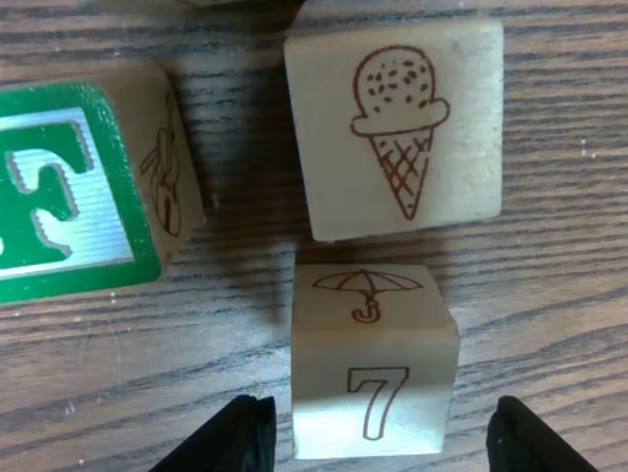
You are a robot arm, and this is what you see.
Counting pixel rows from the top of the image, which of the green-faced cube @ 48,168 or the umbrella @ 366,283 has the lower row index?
The green-faced cube.
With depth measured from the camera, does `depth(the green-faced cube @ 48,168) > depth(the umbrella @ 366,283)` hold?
No.
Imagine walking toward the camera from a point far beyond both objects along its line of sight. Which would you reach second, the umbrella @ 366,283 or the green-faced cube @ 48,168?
The green-faced cube.
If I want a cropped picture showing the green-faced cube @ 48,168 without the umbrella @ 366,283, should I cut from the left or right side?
Right.
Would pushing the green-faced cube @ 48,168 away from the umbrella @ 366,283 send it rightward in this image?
No.
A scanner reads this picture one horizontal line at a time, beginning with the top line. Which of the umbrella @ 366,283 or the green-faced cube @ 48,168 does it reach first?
The green-faced cube.
